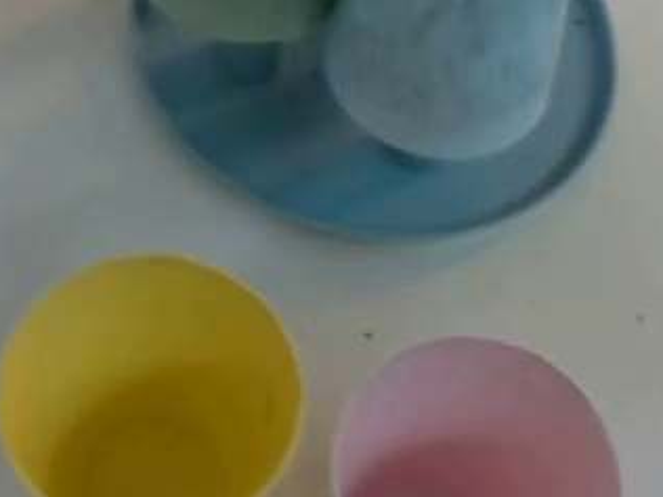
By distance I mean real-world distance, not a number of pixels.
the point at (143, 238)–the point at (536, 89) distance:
5.9 inches
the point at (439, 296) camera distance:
18.3 inches
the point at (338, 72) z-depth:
17.2 inches
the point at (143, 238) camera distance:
18.3 inches
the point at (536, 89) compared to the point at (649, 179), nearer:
the point at (536, 89)
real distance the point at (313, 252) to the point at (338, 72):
2.8 inches
